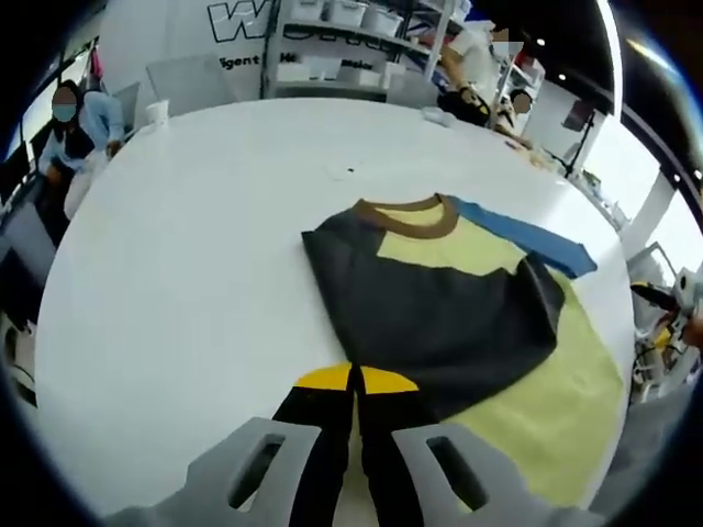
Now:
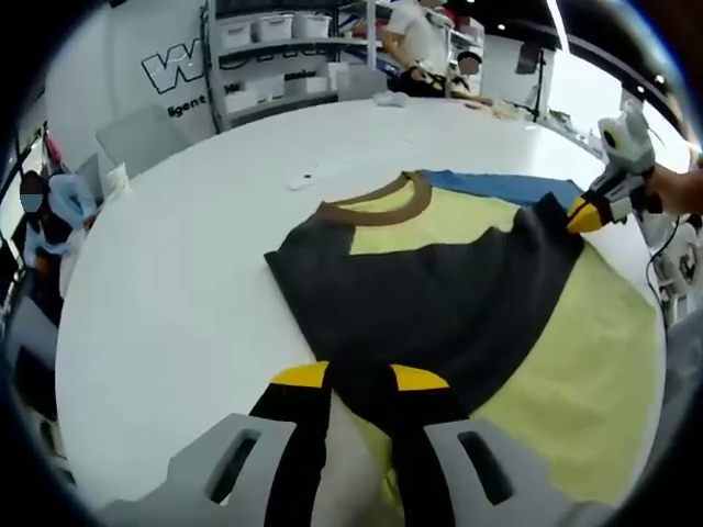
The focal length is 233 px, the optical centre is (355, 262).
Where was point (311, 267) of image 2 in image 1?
[342, 257]
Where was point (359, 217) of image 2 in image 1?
[391, 223]
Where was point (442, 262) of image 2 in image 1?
[453, 286]
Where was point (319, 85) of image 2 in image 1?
[371, 79]
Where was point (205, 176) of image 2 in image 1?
[249, 138]
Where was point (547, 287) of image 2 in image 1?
[534, 333]
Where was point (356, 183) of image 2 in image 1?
[393, 191]
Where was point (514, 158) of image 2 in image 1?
[537, 208]
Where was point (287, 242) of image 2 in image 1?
[323, 226]
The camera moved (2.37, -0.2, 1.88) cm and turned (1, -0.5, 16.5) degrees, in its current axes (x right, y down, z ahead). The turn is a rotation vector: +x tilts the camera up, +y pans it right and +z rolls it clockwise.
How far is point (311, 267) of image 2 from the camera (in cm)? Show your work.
Same point in image 1: (342, 257)
Lens distortion: small
With the camera's turn undone = (342, 257) rotated by (-1, 0.5, -16.5) degrees = (344, 265)
Parallax in x = 344 - 311 = 33 px
Pixels from centre = 344 - 355 = -11 px
Depth = (focal length * move right - pixels from centre * move ahead) / parallax = (233 * 2.37 - (-11) * 1.88) / 33 = (552.21 - (-20.68)) / 33 = 572.89 / 33 = 17.4 cm
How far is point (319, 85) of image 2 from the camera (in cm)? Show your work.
Same point in image 1: (371, 79)
Lens distortion: too large to triangulate
Depth by eye ≈ 169.9 cm
